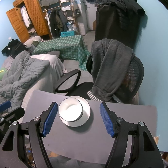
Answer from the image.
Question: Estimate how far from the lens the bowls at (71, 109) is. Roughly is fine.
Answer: Estimated at 333 millimeters.

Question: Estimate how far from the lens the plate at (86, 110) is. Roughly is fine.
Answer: Estimated at 380 millimeters.

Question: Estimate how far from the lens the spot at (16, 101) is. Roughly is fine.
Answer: Estimated at 666 millimeters.

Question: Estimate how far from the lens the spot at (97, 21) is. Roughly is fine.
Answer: Estimated at 632 millimeters.

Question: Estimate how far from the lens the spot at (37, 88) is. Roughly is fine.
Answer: Estimated at 831 millimeters.

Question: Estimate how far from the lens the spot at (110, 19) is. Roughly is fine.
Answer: Estimated at 560 millimeters.

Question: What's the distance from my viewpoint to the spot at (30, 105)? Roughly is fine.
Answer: About 454 millimeters.

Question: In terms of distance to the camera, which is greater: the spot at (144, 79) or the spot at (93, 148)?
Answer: the spot at (144, 79)

